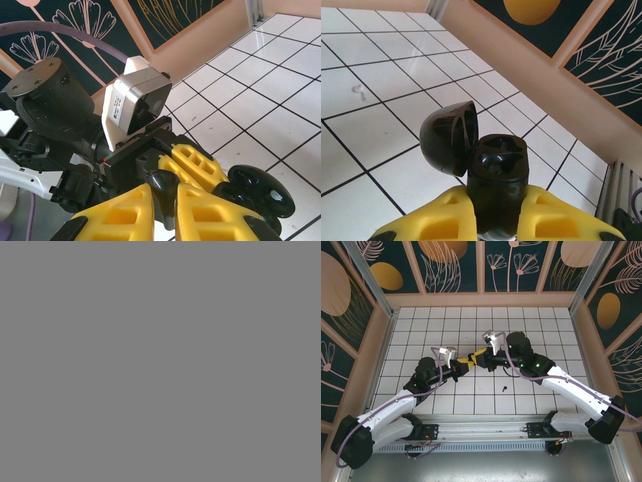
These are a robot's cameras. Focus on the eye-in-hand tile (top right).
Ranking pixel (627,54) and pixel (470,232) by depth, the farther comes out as pixel (627,54).
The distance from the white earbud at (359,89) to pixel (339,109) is 2.3 inches.
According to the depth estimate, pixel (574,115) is 29.0 inches from the camera.
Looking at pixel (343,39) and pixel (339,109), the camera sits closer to pixel (339,109).
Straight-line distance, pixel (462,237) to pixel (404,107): 16.3 inches.
